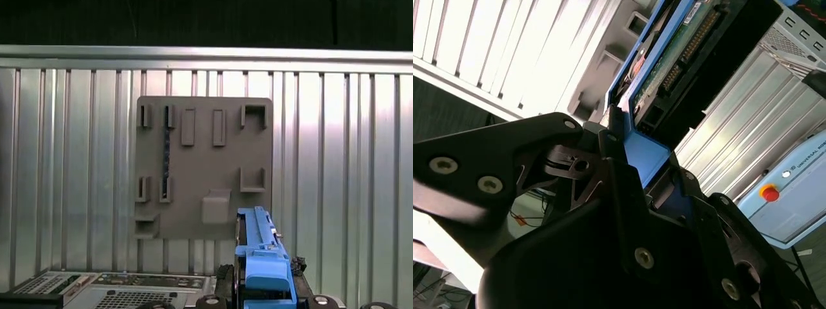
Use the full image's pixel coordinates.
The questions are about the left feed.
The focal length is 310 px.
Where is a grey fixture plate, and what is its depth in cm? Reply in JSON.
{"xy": [203, 160], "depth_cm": 46.3}
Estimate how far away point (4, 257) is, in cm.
46.8
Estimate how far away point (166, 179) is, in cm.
45.1
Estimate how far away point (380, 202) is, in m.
0.476
